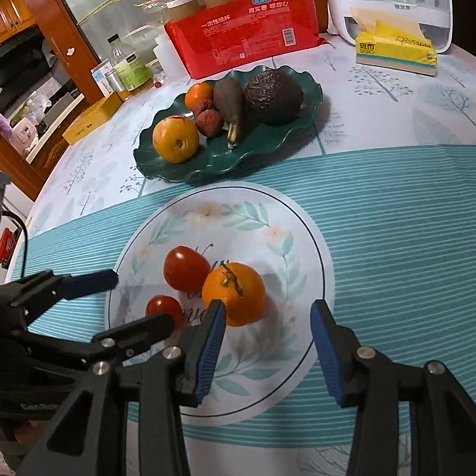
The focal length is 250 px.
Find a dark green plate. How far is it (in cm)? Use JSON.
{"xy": [214, 158], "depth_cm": 24.3}
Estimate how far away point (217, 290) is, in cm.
13.8
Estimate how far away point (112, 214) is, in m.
0.255
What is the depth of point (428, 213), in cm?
16.1
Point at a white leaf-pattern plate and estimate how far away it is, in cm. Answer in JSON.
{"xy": [247, 223], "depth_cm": 19.6}
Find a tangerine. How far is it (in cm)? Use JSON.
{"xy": [234, 283], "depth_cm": 13.5}
